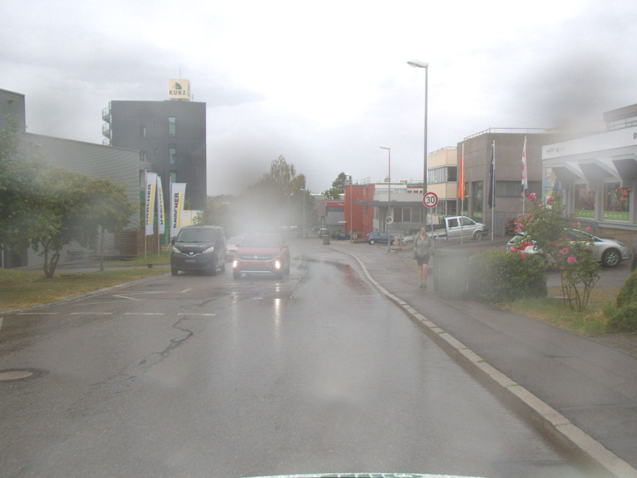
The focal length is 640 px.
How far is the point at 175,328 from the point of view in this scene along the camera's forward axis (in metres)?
10.7

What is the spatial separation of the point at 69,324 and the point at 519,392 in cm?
788

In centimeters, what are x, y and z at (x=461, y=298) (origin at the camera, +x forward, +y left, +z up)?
(1428, -319, -126)

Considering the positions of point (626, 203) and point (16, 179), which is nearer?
point (16, 179)

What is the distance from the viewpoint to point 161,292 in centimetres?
1690

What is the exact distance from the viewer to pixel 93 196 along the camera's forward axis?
2021 centimetres

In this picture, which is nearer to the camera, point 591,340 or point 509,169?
point 591,340

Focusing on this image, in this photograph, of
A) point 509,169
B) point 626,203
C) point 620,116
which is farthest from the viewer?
point 620,116

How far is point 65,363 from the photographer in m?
7.79

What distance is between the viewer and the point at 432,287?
17.9 meters

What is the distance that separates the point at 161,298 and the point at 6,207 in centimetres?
395

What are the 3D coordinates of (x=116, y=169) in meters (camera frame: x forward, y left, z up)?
(49.63, 15.40, 5.10)

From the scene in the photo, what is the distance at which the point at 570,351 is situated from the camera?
7.63 m

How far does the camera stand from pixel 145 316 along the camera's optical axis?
468 inches

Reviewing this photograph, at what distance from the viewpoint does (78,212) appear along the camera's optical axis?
19469 mm

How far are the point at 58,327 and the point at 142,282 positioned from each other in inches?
389

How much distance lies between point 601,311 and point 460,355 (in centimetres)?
433

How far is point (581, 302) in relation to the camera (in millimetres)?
13270

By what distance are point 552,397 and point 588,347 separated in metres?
2.51

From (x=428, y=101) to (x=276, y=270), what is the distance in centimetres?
856

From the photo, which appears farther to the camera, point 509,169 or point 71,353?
point 509,169

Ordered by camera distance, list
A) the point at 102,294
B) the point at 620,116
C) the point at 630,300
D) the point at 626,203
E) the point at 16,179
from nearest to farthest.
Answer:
the point at 630,300
the point at 16,179
the point at 102,294
the point at 626,203
the point at 620,116

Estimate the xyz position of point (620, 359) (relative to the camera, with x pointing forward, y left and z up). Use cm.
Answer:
(721, -343, -130)
